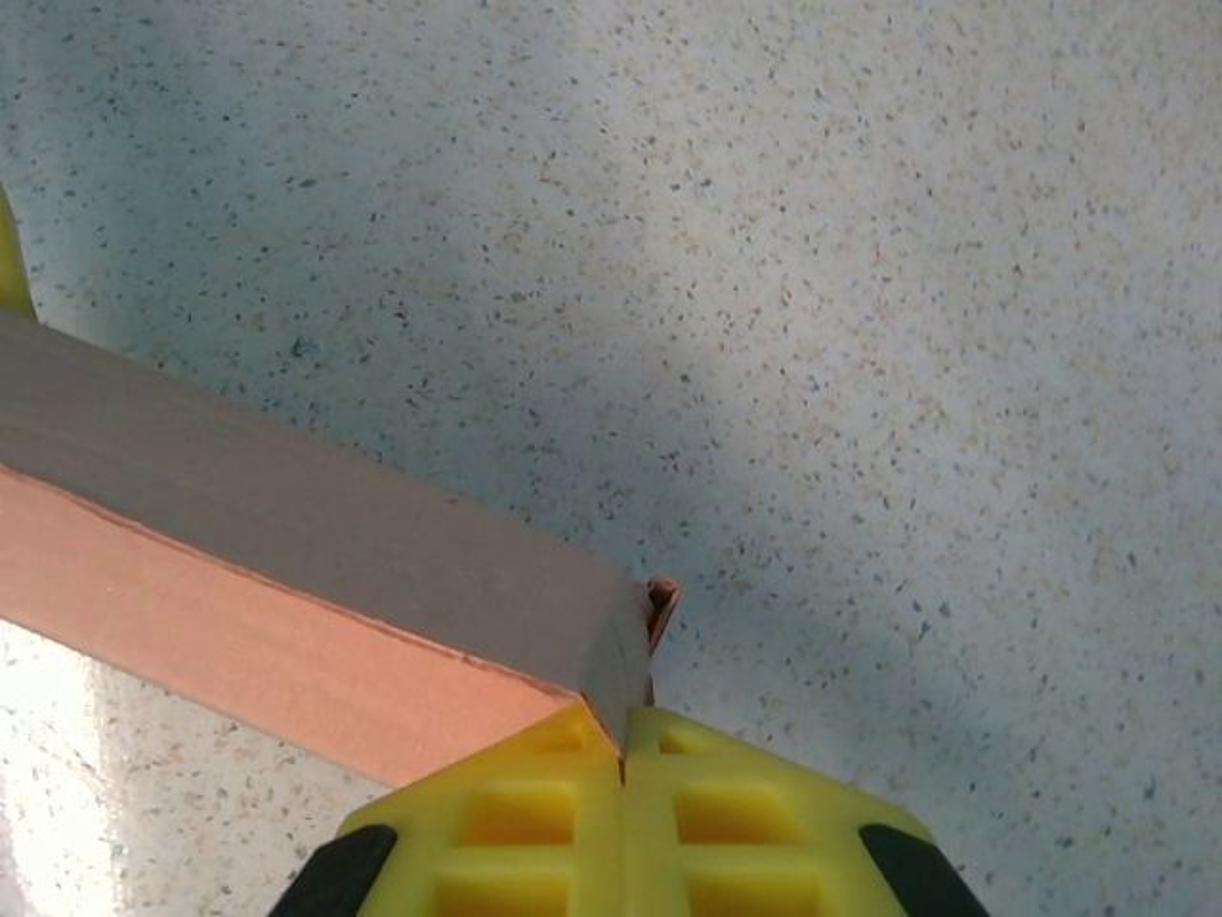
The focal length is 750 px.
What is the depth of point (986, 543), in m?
0.241
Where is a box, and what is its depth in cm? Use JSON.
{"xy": [319, 597], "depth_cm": 9.0}
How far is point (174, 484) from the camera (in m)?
0.098
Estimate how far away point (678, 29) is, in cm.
29.8
